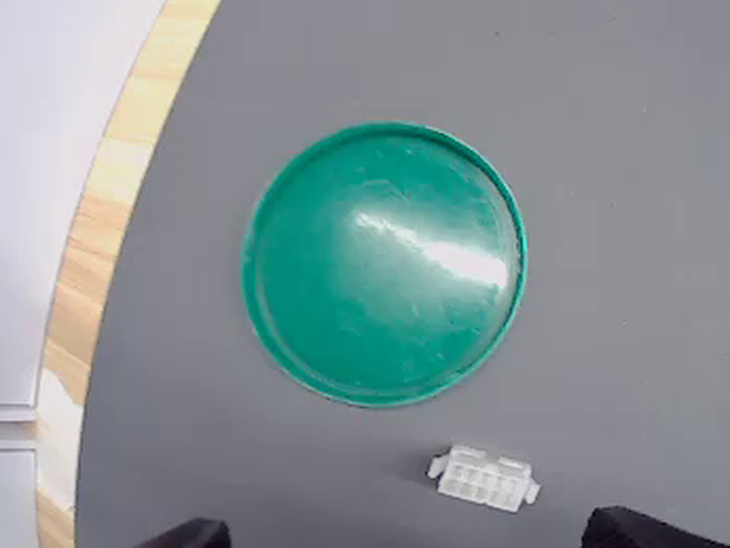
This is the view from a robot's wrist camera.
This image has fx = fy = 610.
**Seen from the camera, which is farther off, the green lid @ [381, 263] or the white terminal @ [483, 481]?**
It's the green lid.

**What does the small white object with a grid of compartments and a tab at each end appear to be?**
It appears to be a white plastic electrical connector housing.

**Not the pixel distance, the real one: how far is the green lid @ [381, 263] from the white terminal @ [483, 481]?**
About 7 cm.

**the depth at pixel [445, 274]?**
Roughly 18 cm.

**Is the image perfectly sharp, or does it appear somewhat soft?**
The image appears somewhat soft, with limited fine detail.

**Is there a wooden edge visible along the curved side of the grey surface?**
Yes, a light wooden edge runs along the curved side of the grey surface.

